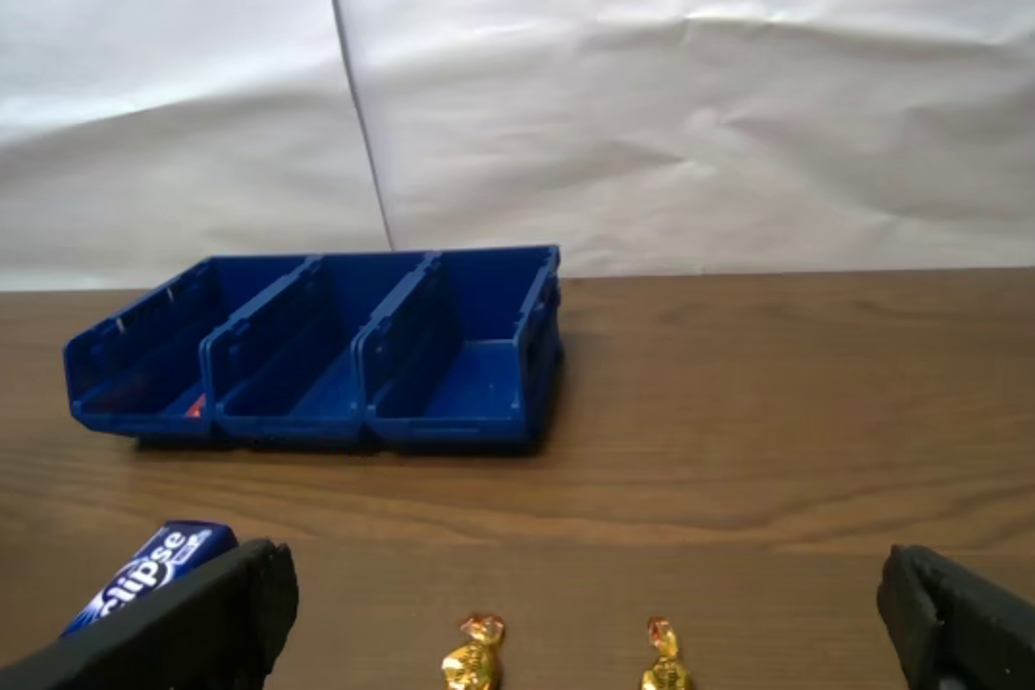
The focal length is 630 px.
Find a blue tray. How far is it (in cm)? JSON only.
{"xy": [386, 347], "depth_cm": 39.3}
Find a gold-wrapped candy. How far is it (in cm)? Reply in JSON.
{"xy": [471, 663], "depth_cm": 26.4}
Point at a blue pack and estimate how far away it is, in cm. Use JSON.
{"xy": [187, 542], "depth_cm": 31.6}
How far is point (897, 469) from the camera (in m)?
0.359
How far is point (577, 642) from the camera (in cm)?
27.9
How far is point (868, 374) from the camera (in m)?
0.445
